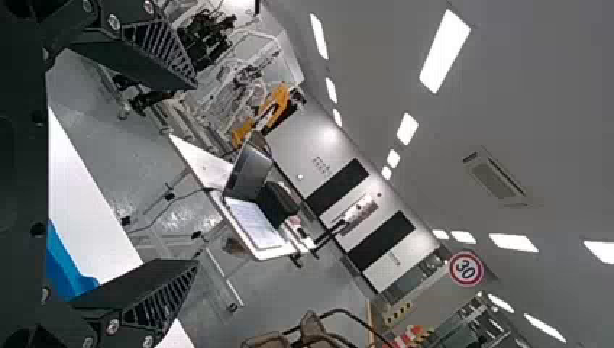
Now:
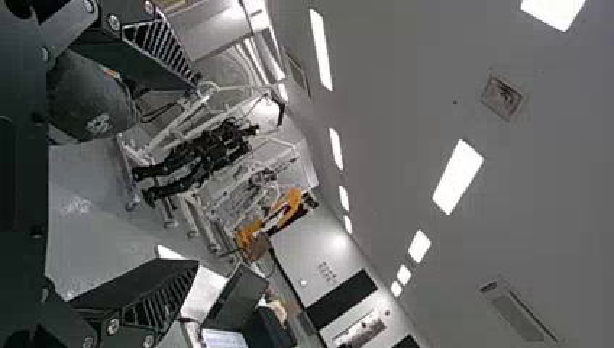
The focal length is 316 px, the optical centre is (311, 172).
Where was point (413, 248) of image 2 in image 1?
[401, 132]
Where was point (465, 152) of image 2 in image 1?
[452, 23]
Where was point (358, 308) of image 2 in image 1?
[352, 193]
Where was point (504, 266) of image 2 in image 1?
[485, 136]
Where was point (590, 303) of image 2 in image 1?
[554, 158]
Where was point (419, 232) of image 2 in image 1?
[406, 115]
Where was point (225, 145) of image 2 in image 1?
[203, 42]
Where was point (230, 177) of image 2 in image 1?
[214, 79]
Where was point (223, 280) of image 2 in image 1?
[231, 166]
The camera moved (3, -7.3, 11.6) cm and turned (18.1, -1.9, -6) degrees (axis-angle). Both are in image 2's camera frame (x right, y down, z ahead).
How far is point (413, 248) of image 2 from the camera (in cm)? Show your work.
Same point in image 1: (401, 132)
Lens distortion: small
With the camera's turn undone = (401, 132) rotated by (-18.1, 1.9, 6) degrees = (412, 243)
Disparity in y = 243 - 248 = -5 px, too small to triangulate
Depth ~ 539.7 cm
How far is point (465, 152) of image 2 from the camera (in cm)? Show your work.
Same point in image 1: (452, 23)
Lens distortion: small
With the camera's turn undone = (452, 23) rotated by (-18.1, 1.9, 6) degrees = (461, 145)
Disparity in y = 145 - 152 = -7 px, too small to triangulate
Depth ~ 265.4 cm
